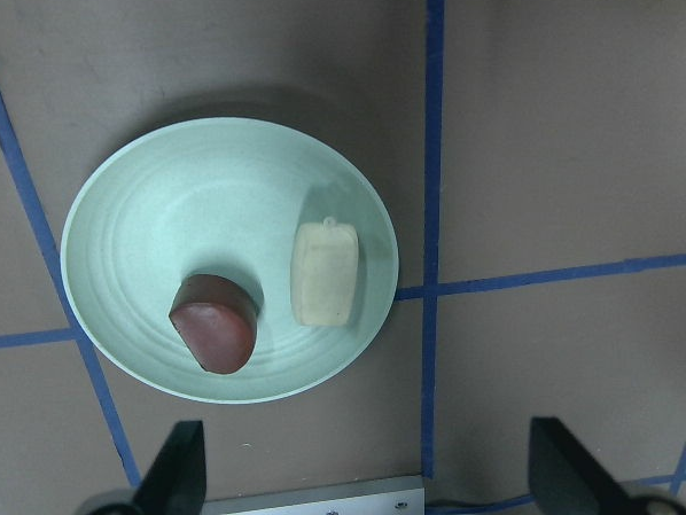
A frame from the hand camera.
<question>Say how far the tool tip is from the plate seen at 212,196.
Options: 0.19 m | 0.33 m</question>
<answer>0.19 m</answer>
